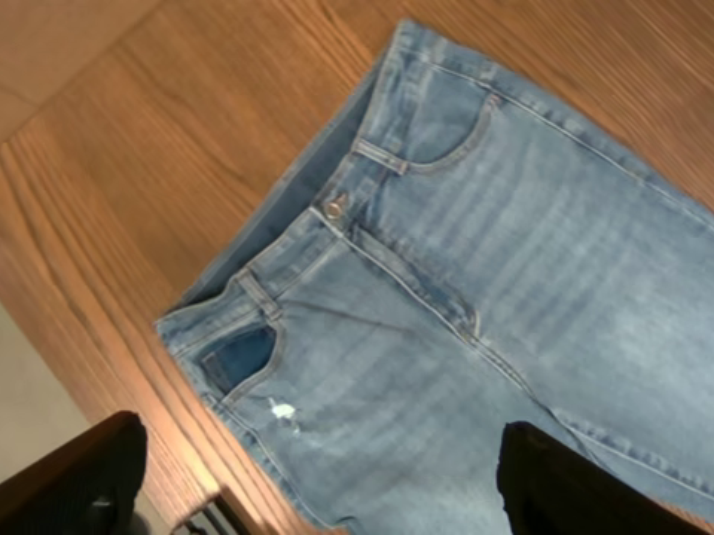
> Order the spot at column 506, row 471 and the spot at column 124, row 332 by distance to the camera: which is closest?
the spot at column 506, row 471
> camera to the waist at column 339, row 223 distance pls
Measure in centimetres.
44.6 centimeters
> How far does the spot at column 87, row 121 lie from the point of view of this shot? Measure in centimetres.
45.6 centimeters
